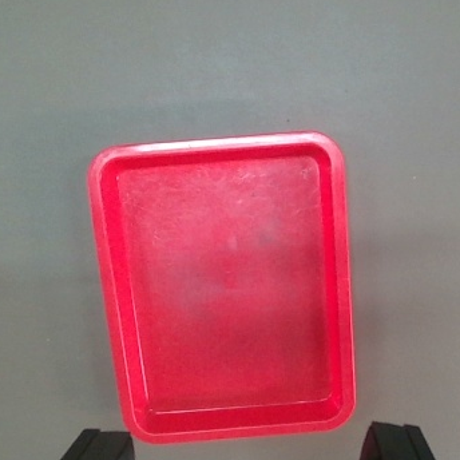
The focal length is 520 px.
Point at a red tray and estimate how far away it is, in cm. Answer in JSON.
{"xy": [222, 238], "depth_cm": 57.3}
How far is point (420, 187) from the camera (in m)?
0.566
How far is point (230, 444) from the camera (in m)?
0.625
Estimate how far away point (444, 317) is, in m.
0.599
